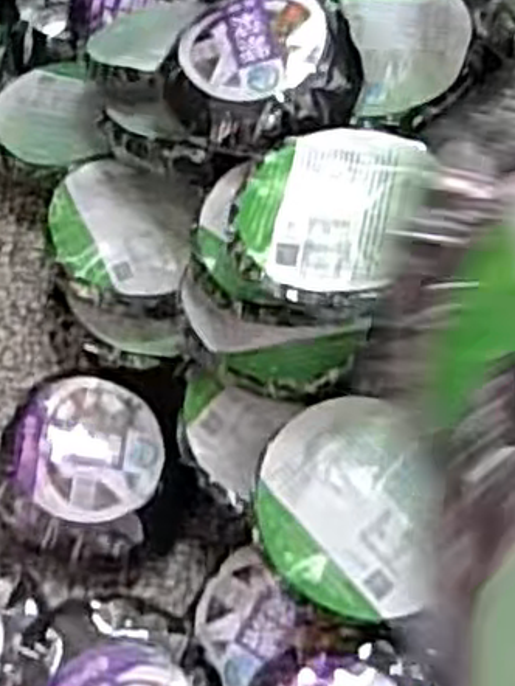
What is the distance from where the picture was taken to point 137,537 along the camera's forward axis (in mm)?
829

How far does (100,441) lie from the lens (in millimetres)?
847

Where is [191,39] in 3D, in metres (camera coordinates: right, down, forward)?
(-0.054, -0.250, 0.827)

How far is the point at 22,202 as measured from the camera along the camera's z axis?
3.247 ft

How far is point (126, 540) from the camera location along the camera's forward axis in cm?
82.4

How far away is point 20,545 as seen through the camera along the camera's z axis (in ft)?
2.734

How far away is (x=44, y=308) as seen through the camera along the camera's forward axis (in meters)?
0.945

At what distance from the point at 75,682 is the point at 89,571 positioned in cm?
12.6

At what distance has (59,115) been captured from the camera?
0.990 metres

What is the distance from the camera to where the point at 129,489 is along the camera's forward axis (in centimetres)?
82.8

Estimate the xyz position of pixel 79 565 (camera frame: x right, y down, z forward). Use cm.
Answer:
(-14.0, 17.2, 83.4)

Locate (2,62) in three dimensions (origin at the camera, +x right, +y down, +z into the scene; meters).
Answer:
(-0.264, -0.289, 1.028)

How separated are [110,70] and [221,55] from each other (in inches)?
5.01

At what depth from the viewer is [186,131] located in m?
0.854
